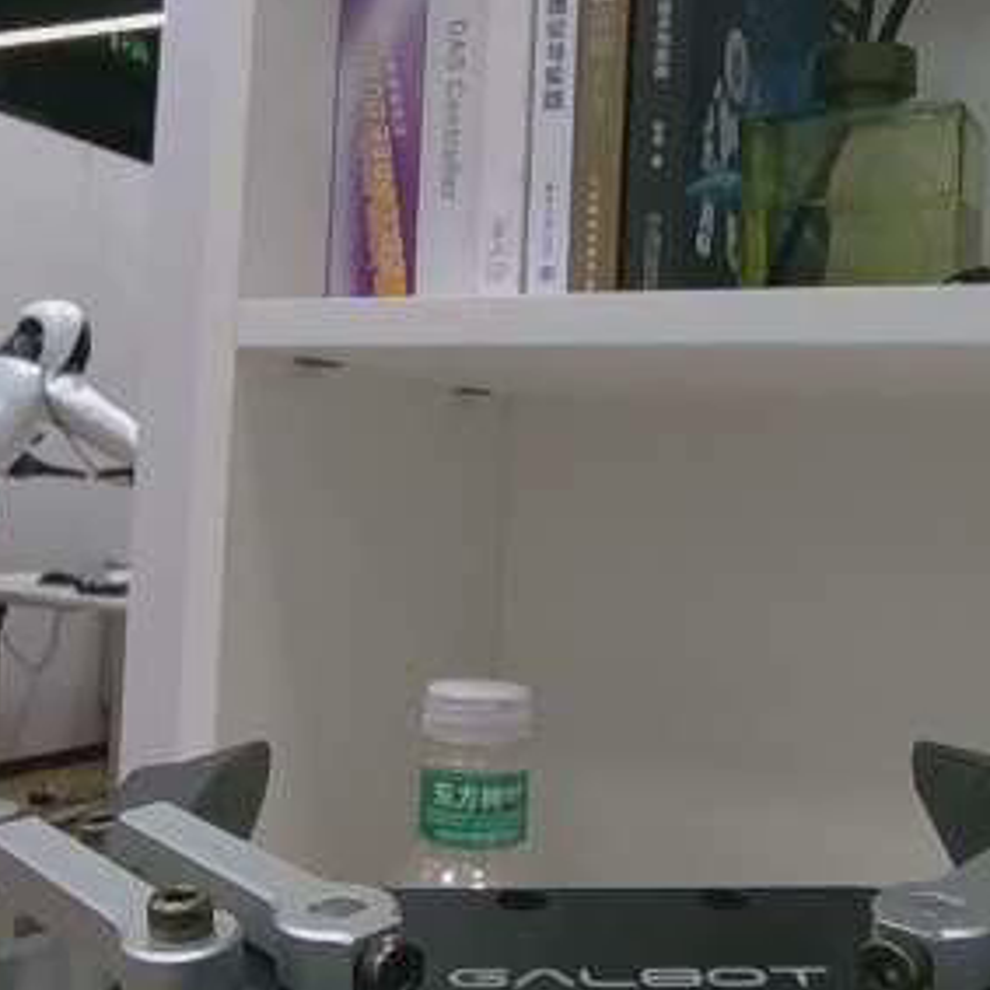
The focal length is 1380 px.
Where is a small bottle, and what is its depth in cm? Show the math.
Pixel: (474, 767)
Opposite edges: (421, 780), (529, 791)
Apparent size = √((529 − 421)² + (791 − 780)²) = 109 px
True size ≈ 4.0 cm
Distance from the camera = focal length × true size ÷ apparent size = 1380 × 4.0 ÷ 109 = 50.6 cm
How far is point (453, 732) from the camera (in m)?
0.504
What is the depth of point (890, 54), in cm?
54.2
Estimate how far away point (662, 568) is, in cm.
70.2
